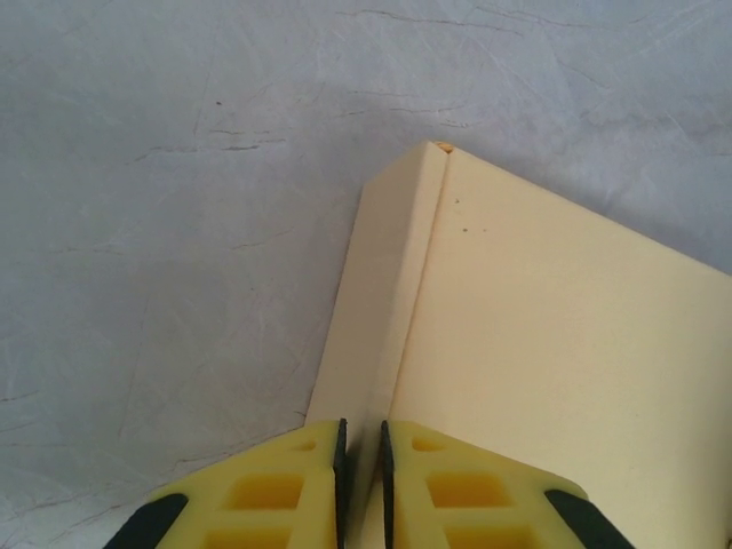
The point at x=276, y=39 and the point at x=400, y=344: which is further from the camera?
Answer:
the point at x=276, y=39
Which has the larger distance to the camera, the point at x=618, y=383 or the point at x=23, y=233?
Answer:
the point at x=618, y=383
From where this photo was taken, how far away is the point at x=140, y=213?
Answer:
about 114 mm
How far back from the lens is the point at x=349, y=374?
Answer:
about 109 mm
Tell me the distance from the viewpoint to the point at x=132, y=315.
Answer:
about 112 mm
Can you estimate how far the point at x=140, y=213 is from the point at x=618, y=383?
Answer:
about 137 mm
